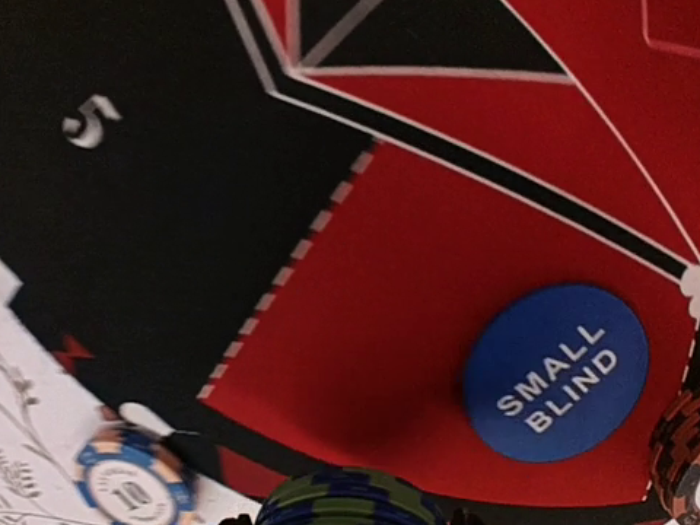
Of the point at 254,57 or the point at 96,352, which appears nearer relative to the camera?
the point at 254,57

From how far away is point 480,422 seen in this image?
4.52 inches

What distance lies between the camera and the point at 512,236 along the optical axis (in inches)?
4.11

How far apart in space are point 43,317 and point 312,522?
3.74 inches

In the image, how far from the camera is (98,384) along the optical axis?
12.2 centimetres

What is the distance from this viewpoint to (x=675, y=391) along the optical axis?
11.2 cm

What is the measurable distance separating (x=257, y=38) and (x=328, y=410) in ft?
0.287

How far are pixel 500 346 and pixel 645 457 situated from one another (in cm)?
6.3

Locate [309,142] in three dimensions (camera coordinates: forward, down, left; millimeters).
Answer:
(102, -25, 8)

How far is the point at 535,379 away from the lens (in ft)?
0.362

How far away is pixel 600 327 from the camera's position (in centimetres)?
10.6

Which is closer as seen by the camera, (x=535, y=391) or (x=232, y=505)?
(x=535, y=391)

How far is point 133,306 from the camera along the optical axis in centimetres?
11.5

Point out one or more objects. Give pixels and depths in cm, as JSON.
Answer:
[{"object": "blue small-blind disc", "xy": [554, 372], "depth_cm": 10.9}]

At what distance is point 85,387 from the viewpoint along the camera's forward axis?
4.84 inches

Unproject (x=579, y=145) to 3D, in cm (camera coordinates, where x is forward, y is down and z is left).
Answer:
(9.8, -2.6, -4.9)

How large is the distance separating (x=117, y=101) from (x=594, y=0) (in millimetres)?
108
